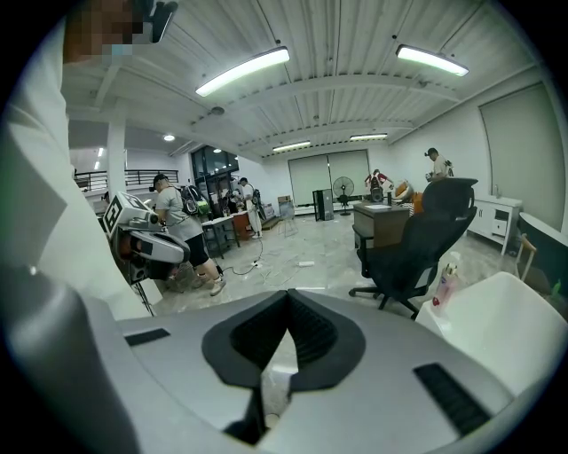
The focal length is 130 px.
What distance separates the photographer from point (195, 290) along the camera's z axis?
5.360 ft

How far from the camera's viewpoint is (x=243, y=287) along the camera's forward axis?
5.292ft

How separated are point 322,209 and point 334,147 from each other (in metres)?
2.67

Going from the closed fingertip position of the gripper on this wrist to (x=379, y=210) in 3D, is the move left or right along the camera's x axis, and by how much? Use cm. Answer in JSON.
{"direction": "right", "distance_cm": 104.2}

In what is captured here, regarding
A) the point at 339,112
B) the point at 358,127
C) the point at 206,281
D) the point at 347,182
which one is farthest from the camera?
the point at 347,182

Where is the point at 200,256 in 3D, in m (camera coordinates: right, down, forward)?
(-1.112, 0.380, 1.549)

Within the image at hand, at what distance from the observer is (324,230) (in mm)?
3384

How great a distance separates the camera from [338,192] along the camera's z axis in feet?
15.29

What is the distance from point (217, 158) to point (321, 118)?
481.7 cm

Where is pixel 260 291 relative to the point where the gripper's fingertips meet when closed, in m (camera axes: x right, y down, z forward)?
(-0.299, 0.712, 1.397)

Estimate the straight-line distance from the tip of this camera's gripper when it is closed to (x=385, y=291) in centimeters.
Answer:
91.9

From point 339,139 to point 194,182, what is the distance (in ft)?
22.61

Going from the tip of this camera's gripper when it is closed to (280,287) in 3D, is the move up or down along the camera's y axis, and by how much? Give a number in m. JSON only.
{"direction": "down", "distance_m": 0.669}

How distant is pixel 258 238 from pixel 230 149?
2814mm

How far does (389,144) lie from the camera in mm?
4027

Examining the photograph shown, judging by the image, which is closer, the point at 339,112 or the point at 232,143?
the point at 339,112

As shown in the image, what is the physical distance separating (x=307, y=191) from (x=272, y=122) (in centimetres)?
305.7

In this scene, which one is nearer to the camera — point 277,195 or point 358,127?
point 358,127

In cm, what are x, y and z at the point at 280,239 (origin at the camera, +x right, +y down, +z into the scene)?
(-12.3, 29.7, 316.6)

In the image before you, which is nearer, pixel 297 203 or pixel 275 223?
pixel 275 223

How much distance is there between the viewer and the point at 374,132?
133.26 inches

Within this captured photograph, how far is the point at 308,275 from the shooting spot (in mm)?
1673

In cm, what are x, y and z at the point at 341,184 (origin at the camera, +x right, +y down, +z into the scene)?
(197.8, -152.9, 451.2)

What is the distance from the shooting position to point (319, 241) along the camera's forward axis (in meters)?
2.69

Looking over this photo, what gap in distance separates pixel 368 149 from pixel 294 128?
10.598 feet

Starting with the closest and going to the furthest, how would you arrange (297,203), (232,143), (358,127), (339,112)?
(339,112) < (358,127) < (232,143) < (297,203)

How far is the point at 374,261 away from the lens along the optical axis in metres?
0.90
